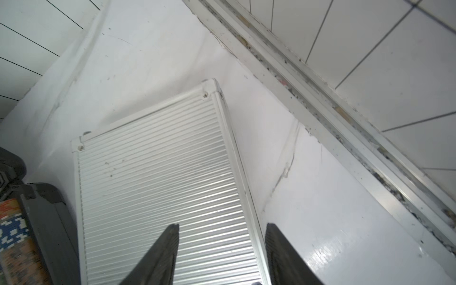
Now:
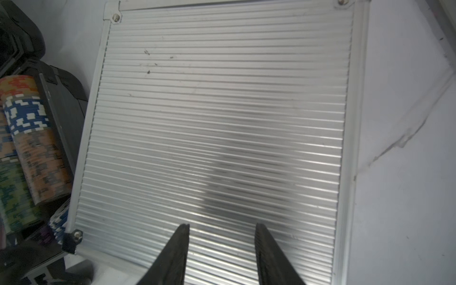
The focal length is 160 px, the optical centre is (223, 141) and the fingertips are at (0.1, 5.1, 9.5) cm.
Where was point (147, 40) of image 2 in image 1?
[104, 155]
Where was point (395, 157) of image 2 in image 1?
[285, 186]
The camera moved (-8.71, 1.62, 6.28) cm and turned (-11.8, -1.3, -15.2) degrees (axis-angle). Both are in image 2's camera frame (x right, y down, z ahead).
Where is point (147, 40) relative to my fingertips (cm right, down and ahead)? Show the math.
Same point in image 1: (104, 155)
Lens distortion: small, but non-square pixels can throw off triangulation
Depth ≈ 13.8 cm
Right of the camera ≈ -6.5 cm
Down from the camera ≈ -8.2 cm
Offset = (right, down, depth) - fingertips = (-6.5, -8.2, 13.8) - (0.1, 5.1, 9.5) = (-6.6, -13.3, 4.3) cm
Between the fingers? no
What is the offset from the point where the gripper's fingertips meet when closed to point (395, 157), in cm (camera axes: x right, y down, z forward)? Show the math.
Same point in image 1: (285, 186)
Lens distortion: small
Without the rotation = (285, 186) rotated by (11.8, 1.3, 15.2) degrees = (277, 167)
Disparity in x = 277 - 395 = -118 px
Pixels from centre = 277 - 223 = 54 px
Depth = (focal length × move right - pixels from centre × move ahead) / disparity = (160 × (-8.71) - 54 × 6.28) / (-118) = (-1393.6 - 339.12) / (-118) = -1732.72 / (-118) = 14.7 cm
Right of the camera = (x - centre x) × depth / focal length = (395 - 223) × 14.7 / 160 = 15.8 cm
Down from the camera = (y - centre y) × depth / focal length = (157 - 141) × 14.7 / 160 = 1.5 cm
Offset = (right, down, depth) - fingertips = (15.8, 1.5, 14.7) - (0.1, 5.1, 9.5) = (15.7, -3.6, 5.2) cm
Between the fingers? no
